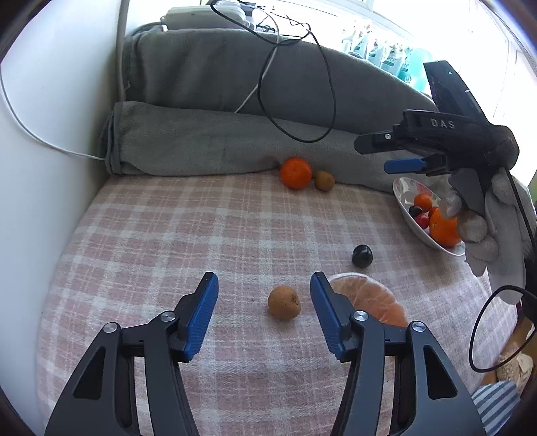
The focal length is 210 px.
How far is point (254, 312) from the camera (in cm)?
15.4
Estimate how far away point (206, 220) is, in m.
0.211
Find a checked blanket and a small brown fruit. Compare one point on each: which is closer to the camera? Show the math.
Checked blanket: at (151, 234), depth ≈ 18.6 cm
Small brown fruit: at (284, 302), depth ≈ 14.6 cm
Depths: 14.6 < 18.6
Closer to the camera: small brown fruit
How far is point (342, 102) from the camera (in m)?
0.262
